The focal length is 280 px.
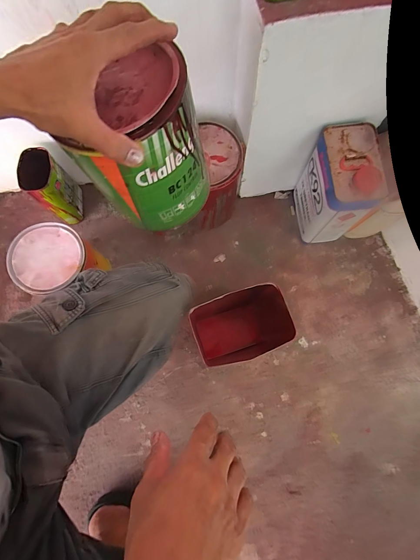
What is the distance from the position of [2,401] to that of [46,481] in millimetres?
110

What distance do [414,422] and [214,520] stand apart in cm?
66.1

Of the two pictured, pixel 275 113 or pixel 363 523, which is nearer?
pixel 275 113

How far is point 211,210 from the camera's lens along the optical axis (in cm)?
65.5

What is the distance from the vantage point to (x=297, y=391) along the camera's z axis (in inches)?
26.22

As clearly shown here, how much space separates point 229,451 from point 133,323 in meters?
0.232

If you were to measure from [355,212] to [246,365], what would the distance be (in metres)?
0.419

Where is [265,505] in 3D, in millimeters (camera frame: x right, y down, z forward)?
(124, 500, 610)

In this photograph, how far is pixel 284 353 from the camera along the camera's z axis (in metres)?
0.681

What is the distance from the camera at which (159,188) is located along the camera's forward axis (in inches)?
13.63

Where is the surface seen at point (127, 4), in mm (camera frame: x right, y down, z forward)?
(-81, -269, 269)

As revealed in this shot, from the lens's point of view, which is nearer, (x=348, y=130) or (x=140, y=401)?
(x=348, y=130)

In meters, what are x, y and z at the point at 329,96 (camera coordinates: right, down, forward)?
(0.216, -0.332, 0.499)

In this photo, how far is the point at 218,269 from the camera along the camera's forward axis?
2.419 feet

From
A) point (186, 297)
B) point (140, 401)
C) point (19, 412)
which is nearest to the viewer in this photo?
point (19, 412)

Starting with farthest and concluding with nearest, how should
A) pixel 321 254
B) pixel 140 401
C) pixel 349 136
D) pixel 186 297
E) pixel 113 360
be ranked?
1. pixel 321 254
2. pixel 140 401
3. pixel 349 136
4. pixel 186 297
5. pixel 113 360

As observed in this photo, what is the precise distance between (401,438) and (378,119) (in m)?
0.709

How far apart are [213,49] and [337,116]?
264 millimetres

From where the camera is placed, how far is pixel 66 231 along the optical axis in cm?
58.9

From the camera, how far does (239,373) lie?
2.198ft

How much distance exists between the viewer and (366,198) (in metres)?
0.521

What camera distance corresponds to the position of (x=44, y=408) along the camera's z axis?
0.349 meters

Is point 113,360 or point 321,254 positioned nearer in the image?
point 113,360
